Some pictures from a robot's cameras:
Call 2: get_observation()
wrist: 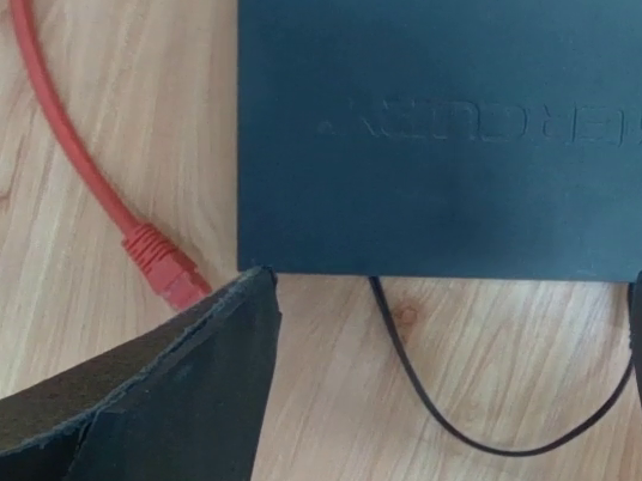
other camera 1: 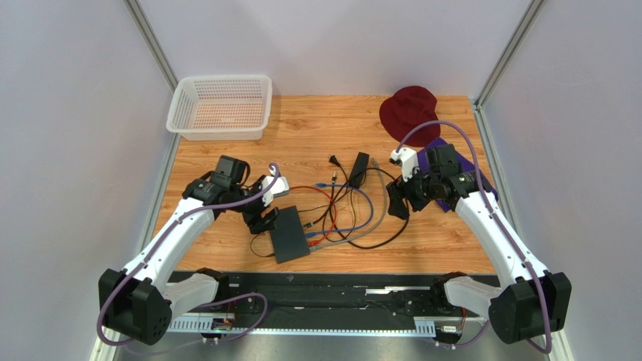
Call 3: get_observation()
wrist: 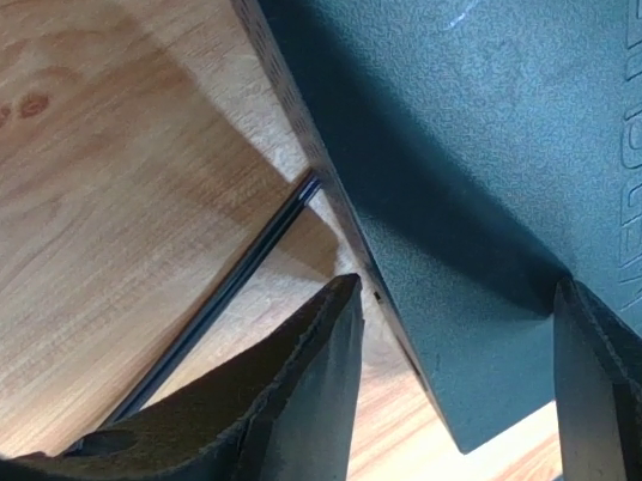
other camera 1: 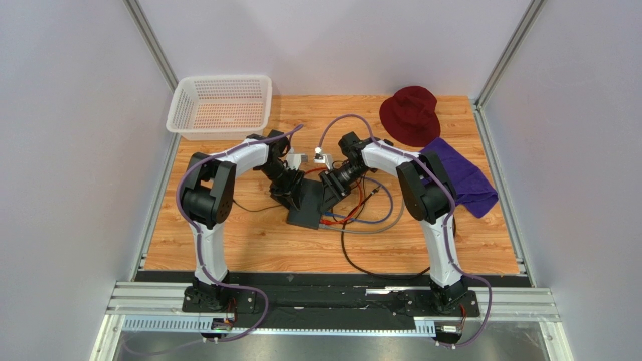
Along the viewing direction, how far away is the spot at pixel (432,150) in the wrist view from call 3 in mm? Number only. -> 99
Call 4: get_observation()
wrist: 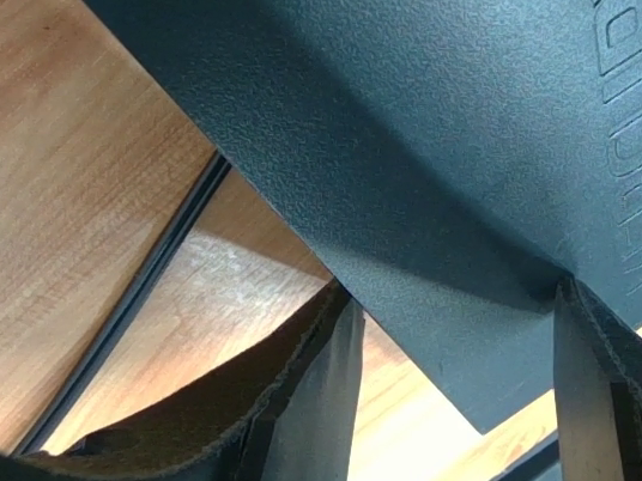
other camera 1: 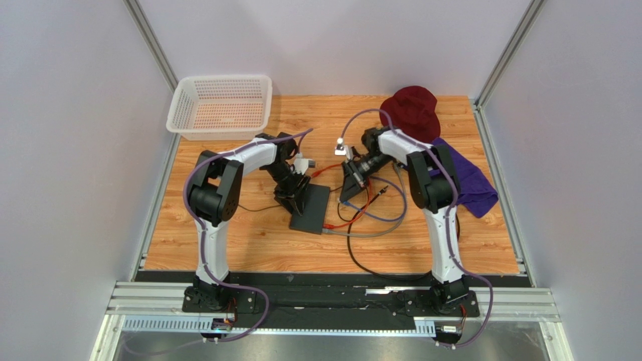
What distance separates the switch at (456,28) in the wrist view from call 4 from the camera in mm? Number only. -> 82
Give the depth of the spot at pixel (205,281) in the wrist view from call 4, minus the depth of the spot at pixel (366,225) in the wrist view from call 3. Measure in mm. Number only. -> 33
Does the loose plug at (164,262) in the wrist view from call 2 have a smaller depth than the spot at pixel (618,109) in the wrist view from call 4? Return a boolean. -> False
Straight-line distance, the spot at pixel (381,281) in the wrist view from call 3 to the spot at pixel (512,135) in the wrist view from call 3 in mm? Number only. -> 31
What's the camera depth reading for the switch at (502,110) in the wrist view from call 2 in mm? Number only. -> 228
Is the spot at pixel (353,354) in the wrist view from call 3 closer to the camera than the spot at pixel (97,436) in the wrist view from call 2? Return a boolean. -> False
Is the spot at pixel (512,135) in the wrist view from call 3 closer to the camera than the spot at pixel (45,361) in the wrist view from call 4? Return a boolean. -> True
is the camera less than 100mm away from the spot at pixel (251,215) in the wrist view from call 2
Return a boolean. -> False
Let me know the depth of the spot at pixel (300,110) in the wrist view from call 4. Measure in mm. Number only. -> 84
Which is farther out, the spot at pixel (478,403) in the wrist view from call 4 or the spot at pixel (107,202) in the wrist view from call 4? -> spot at pixel (478,403) in the wrist view from call 4
